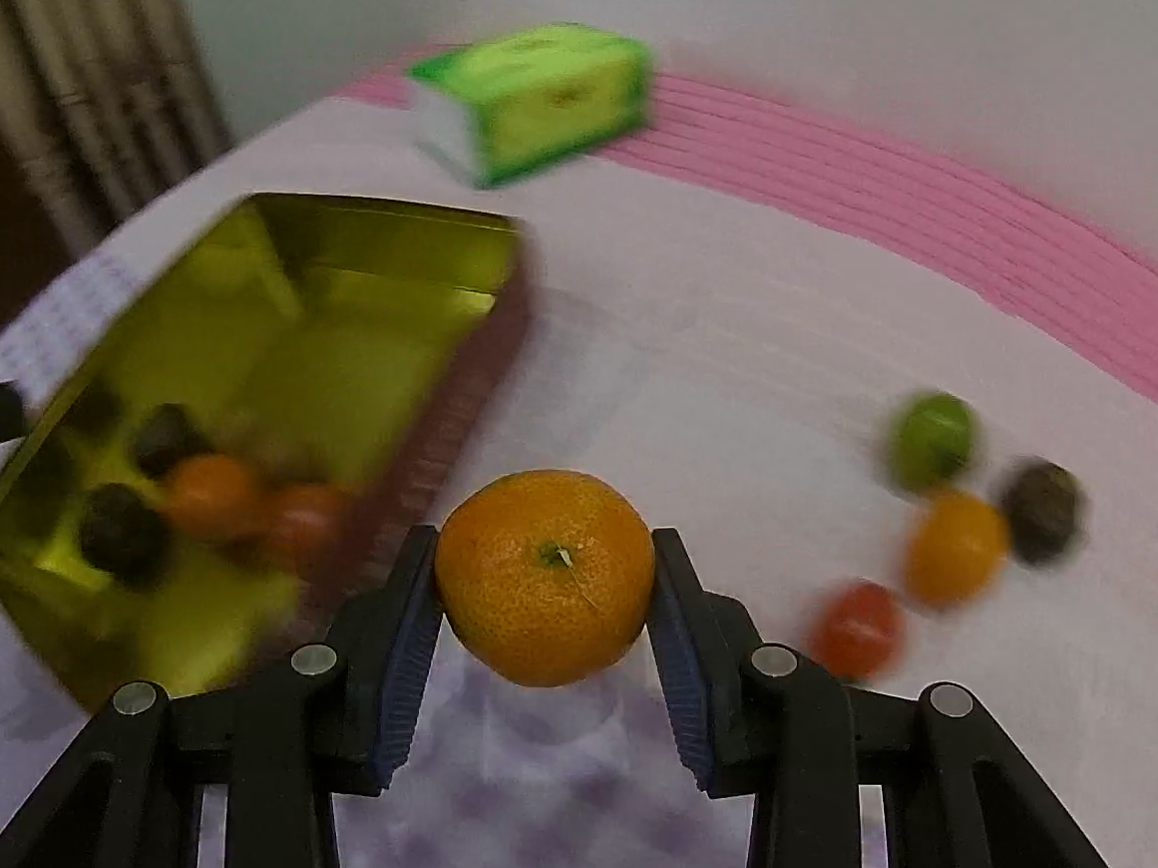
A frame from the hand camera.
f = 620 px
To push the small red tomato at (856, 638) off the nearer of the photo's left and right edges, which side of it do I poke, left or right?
Left.
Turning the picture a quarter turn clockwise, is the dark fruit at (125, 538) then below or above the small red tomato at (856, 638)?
Above.
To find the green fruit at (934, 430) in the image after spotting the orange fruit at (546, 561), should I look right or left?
Right.
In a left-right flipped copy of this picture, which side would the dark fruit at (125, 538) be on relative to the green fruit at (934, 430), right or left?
Right.
